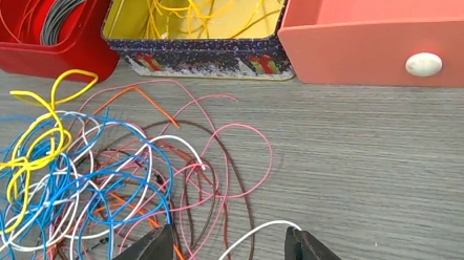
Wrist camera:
Prompt: If this image were rotated 180 degrees, which side of the white knob would the gripper be on, left or right?
Response: Right.

Prompt: To keep a napkin apart from the white knob, which side of the photo, right or left, should it be placed on?
Response: Left.

